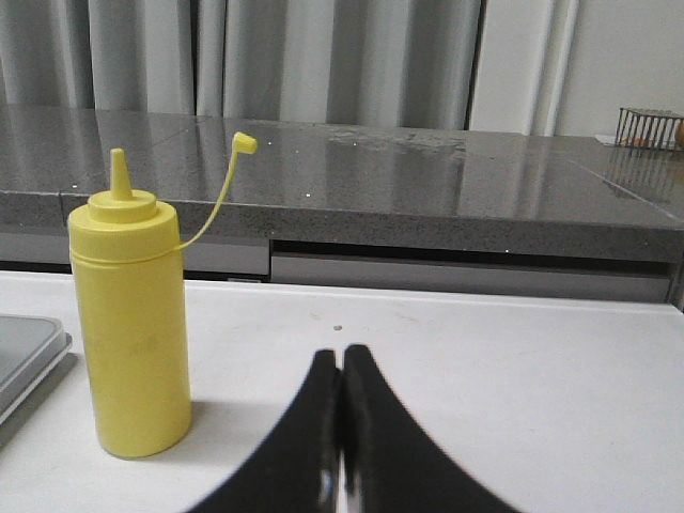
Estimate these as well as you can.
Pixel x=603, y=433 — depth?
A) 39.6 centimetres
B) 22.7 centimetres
A
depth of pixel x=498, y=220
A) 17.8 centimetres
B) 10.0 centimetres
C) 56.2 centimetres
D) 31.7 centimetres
C
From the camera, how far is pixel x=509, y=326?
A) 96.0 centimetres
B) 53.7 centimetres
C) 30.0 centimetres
B
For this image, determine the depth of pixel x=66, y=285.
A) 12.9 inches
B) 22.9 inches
B
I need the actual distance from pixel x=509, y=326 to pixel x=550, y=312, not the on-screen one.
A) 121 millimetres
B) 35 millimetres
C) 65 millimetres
C
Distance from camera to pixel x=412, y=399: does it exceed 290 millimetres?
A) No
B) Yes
B
